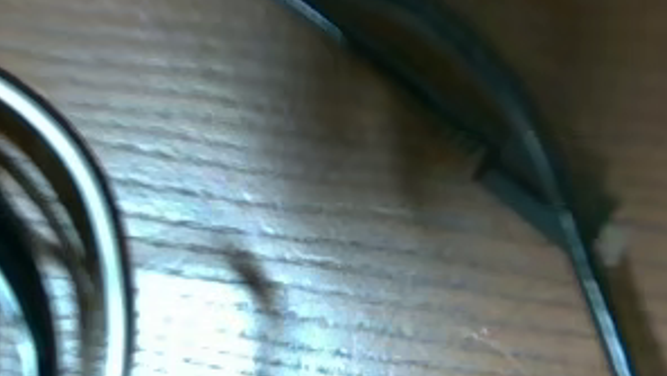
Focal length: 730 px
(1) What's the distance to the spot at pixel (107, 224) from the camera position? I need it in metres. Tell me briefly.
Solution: Looks like 0.128m.
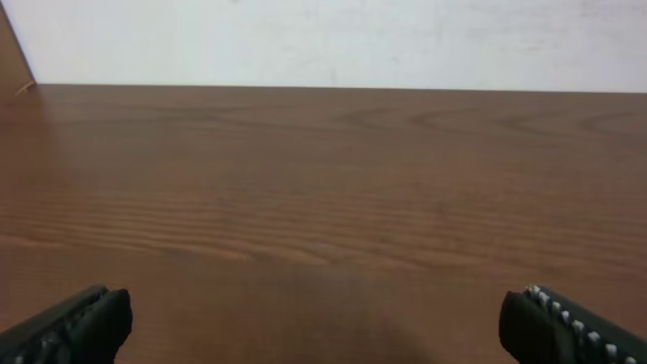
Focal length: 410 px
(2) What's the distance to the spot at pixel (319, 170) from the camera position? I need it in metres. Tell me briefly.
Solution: Looks like 0.416m.
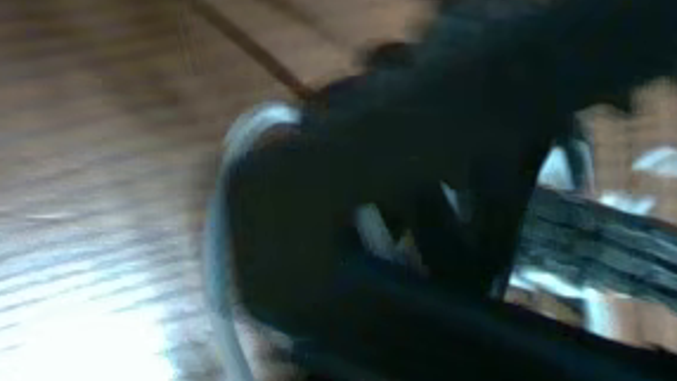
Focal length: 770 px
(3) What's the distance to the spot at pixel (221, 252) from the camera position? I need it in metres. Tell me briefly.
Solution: Looks like 0.180m.
